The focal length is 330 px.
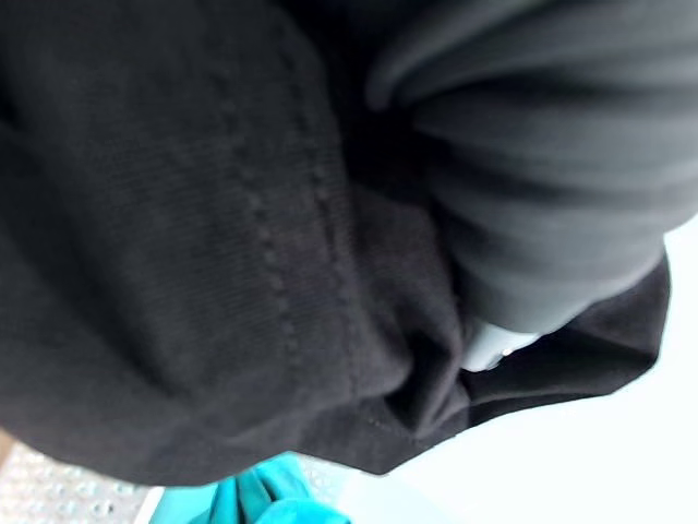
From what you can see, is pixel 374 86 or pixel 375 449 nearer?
pixel 374 86

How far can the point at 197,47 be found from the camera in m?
0.048

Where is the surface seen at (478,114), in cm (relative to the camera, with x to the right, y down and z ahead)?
(2.0, -2.7, 5.6)

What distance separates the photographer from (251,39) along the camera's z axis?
0.050 meters

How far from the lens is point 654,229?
2.54 inches

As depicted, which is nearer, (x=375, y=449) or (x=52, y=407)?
(x=52, y=407)

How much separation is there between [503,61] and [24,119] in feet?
0.230

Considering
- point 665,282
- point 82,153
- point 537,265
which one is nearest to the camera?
point 82,153

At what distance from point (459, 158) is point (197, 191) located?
48mm

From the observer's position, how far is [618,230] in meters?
0.063

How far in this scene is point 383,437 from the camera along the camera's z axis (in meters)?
0.106

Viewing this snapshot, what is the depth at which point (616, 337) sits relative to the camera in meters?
0.110

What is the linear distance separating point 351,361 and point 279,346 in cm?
1.5

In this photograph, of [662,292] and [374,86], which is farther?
[662,292]

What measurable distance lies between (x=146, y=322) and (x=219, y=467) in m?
0.050

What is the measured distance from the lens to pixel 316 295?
64 mm

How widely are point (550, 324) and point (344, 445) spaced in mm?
69

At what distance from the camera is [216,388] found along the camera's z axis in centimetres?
6.5

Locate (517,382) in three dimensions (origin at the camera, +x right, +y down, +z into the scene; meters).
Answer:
(0.054, 0.037, 0.112)

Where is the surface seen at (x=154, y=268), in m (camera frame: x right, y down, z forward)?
(-0.034, -0.001, 0.055)

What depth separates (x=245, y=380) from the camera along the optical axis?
0.067 metres

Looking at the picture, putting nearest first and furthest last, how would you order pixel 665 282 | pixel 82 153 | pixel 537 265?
1. pixel 82 153
2. pixel 537 265
3. pixel 665 282

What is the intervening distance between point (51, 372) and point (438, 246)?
78 mm
